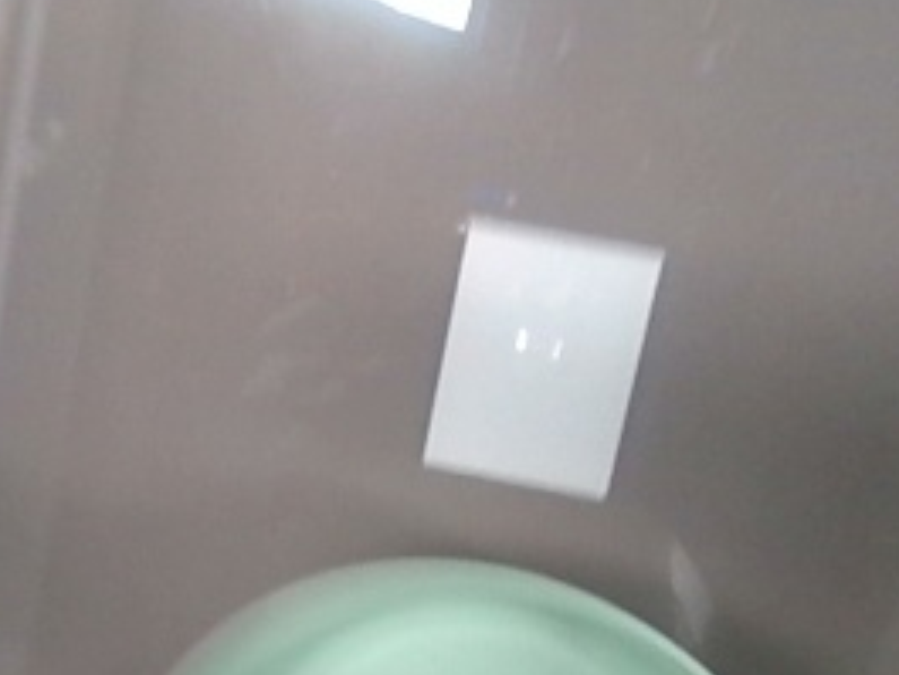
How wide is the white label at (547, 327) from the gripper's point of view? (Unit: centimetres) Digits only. 3.4
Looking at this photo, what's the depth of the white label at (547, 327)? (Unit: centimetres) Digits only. 24.0
